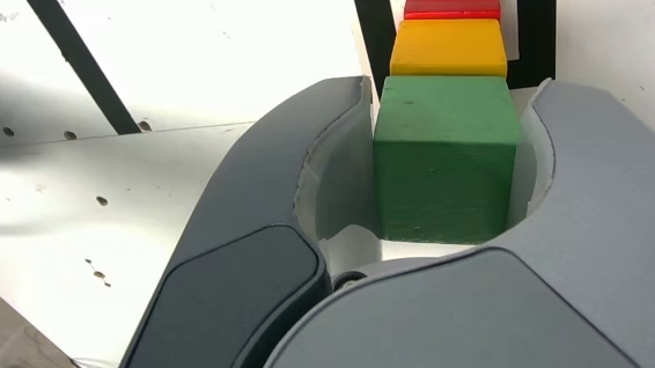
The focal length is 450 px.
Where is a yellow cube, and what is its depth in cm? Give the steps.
Position in the image: (458, 46)
Edge pixels: (394, 46), (504, 48)
Size in pixels = √((504 - 394)² + (48 - 46)²) = 110 px
Physical size ≈ 3.8 cm
Depth = focal length · physical size / size in pixels = 450 · 3.8 / 110 = 15.5 cm
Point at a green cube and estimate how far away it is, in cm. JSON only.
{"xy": [438, 171], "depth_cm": 11.5}
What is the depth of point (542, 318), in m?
0.054
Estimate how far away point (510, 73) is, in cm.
24.3
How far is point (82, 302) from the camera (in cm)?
47.2
